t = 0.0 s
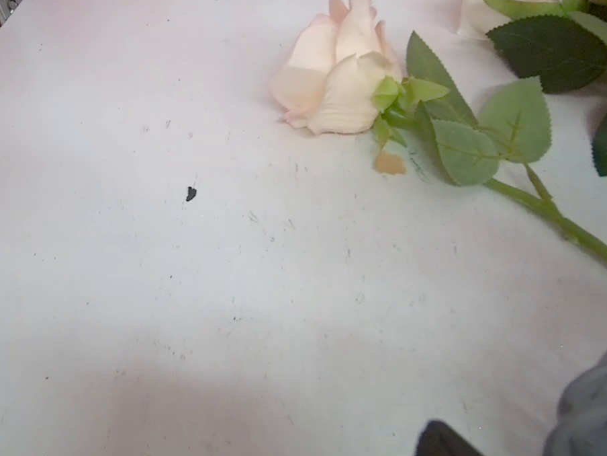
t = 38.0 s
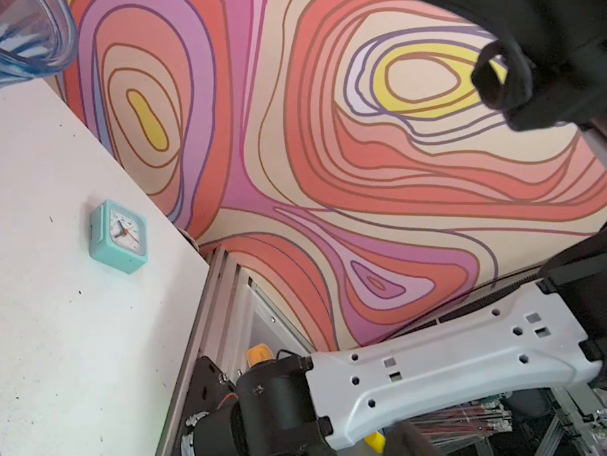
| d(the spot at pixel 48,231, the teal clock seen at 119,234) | 8 cm. |
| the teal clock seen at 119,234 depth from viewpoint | 46 cm. |
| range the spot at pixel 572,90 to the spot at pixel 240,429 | 35 cm. |
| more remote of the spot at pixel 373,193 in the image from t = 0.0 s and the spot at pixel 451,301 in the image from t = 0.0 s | The spot at pixel 373,193 in the image from t = 0.0 s. |
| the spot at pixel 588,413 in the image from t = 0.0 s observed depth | 15 cm. |
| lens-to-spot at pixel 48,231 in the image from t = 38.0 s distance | 41 cm. |
